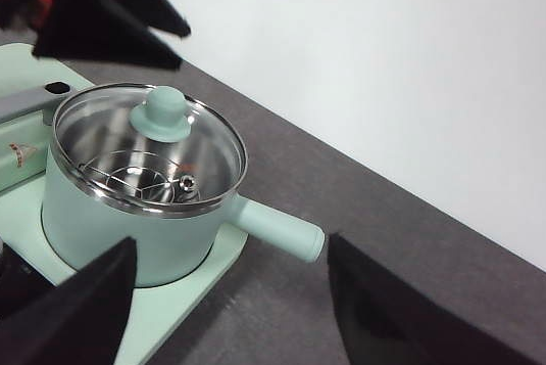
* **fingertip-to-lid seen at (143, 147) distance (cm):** 31.9
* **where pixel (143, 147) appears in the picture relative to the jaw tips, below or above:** above
